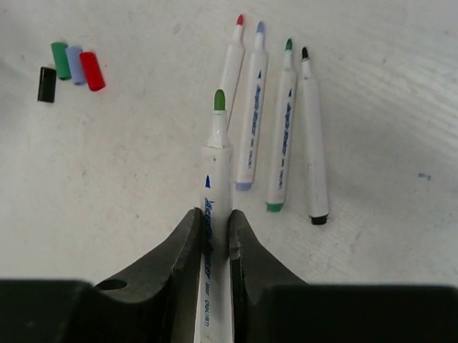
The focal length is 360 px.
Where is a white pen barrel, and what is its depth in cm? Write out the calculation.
Position in the image: (316, 187)
Endpoints: (307, 79), (319, 223)
Size in pixels = sqrt((319 - 307)^2 + (223 - 79)^2) = 144 px
Physical size ≈ 9.1 cm
Depth = focal length * physical size / size in pixels = 360 * 9.1 / 144 = 22.8 cm
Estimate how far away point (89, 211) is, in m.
0.328
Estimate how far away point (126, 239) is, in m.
0.314
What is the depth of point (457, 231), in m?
0.207
